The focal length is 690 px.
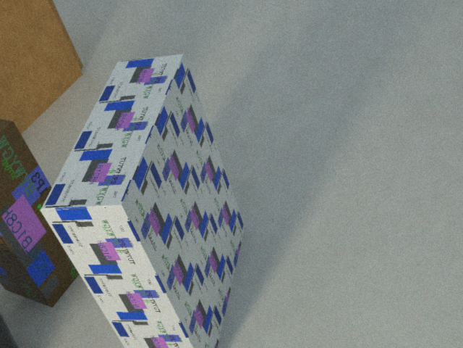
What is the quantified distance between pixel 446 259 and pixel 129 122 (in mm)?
308

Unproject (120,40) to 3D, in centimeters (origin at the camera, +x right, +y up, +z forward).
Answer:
(-17.2, 20.6, 107.5)

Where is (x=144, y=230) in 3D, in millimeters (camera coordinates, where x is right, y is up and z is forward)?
(-60, -39, 480)

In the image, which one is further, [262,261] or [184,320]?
[262,261]

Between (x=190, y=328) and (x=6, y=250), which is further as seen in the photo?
(x=6, y=250)

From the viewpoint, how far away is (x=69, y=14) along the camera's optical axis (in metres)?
1.195

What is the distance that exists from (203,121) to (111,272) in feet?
0.555

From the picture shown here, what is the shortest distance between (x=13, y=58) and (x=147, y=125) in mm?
479

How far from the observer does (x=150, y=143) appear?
0.499 meters

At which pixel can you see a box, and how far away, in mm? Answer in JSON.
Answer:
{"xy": [150, 209], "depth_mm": 493}

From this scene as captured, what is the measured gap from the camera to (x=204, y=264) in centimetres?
59.0

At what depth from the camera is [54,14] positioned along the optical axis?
37.92 inches

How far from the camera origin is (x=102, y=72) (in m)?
1.018

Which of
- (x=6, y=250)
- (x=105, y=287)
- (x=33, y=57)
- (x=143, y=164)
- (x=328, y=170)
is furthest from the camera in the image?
(x=33, y=57)

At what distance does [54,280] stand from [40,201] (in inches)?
3.40

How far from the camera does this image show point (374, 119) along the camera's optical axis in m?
0.783

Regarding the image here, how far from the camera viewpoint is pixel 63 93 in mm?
1002

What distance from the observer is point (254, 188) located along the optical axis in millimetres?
750
